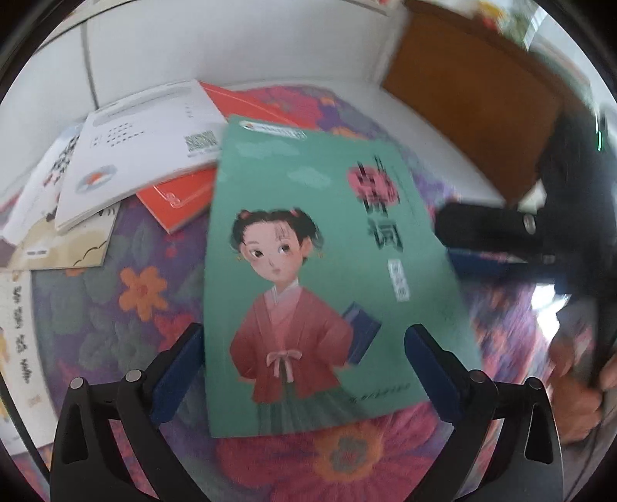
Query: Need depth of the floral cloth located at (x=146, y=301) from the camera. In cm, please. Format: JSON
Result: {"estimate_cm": 10.8}
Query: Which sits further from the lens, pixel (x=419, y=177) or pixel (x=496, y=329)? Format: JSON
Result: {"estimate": "pixel (x=419, y=177)"}
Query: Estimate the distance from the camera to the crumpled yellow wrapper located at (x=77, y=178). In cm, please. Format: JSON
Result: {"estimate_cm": null}
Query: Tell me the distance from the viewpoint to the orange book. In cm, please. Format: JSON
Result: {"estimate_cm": 13.5}
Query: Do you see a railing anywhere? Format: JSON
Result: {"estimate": false}
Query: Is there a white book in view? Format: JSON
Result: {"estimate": true}
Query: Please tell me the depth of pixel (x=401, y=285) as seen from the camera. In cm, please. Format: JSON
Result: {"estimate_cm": 13.9}
